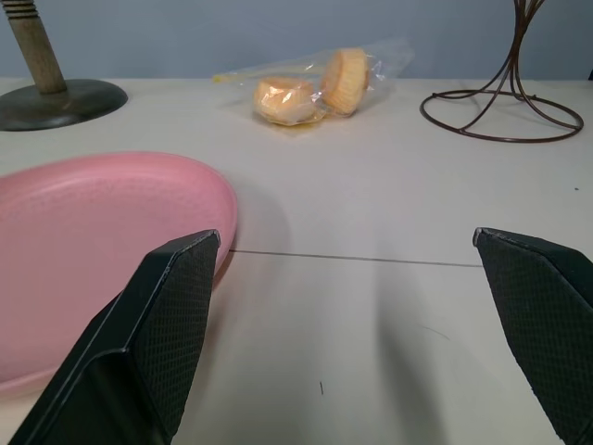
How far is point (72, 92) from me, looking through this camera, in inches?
About 18.5 inches

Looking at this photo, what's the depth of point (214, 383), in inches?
About 6.1 inches

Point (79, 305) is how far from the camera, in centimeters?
About 18.8 centimeters

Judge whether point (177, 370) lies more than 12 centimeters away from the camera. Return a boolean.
False

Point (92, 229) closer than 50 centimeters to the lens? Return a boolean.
True

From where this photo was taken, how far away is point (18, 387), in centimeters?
About 13.7 centimeters

